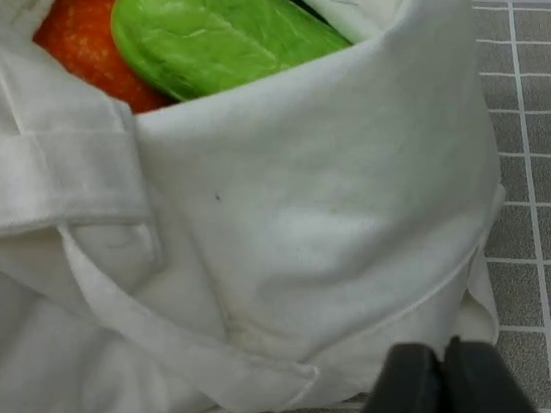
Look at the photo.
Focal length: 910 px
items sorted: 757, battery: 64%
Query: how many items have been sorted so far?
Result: 757 items
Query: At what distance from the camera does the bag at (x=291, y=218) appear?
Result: 26.2 cm.
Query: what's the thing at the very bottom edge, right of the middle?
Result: it looks like the dark, blurry tips of the gripper.
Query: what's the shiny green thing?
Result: it's a smooth green item that looks like a toy vegetable.
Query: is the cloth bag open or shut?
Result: open at the top
